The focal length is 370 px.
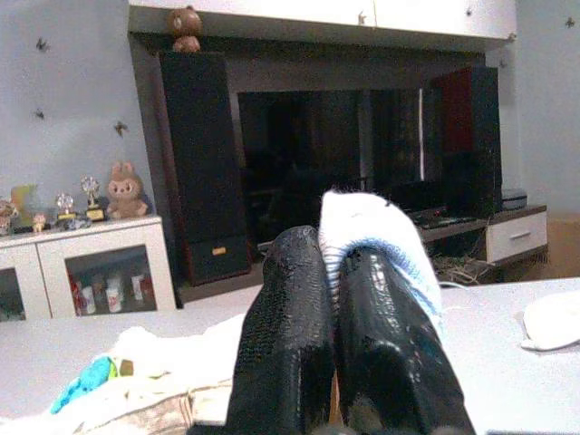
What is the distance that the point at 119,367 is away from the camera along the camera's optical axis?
505 millimetres

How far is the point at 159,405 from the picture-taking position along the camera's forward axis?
1.145 ft

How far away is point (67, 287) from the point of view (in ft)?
3.766

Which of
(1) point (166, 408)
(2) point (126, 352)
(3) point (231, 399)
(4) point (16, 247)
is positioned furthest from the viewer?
(4) point (16, 247)

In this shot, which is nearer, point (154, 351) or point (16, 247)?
point (154, 351)

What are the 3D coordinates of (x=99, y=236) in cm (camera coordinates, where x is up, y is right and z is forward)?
(-7.5, -60.6, 117.1)

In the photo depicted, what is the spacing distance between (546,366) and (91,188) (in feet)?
4.922

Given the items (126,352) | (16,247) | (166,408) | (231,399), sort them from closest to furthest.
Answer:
(231,399) → (166,408) → (126,352) → (16,247)

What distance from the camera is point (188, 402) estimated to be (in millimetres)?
324

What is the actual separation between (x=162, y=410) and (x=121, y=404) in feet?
0.464

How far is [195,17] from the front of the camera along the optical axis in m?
1.376

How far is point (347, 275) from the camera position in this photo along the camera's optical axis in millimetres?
73

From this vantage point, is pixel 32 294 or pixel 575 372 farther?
pixel 32 294

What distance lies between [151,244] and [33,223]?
46.7cm

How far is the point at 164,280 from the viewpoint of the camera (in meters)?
1.255

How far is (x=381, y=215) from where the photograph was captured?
0.098 m

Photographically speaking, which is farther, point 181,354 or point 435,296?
point 181,354

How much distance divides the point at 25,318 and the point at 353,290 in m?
1.355

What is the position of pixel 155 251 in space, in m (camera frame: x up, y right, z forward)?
(-0.131, -0.452, 1.239)

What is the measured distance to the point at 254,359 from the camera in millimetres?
61

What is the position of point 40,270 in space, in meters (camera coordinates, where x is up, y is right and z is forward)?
(-0.178, -0.757, 1.117)

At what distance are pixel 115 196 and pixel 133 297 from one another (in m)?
0.433

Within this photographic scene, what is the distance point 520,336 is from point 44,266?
48.69 inches
